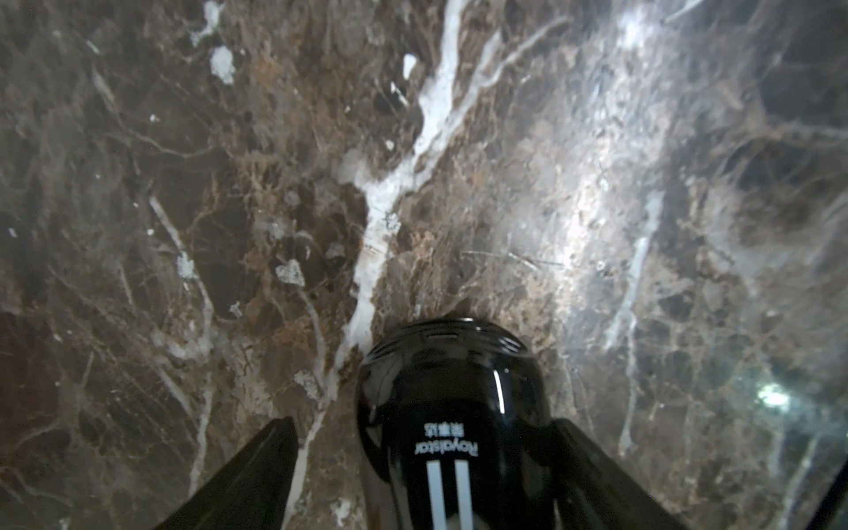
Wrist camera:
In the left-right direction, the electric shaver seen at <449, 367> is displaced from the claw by 0.7 centimeters to the right.
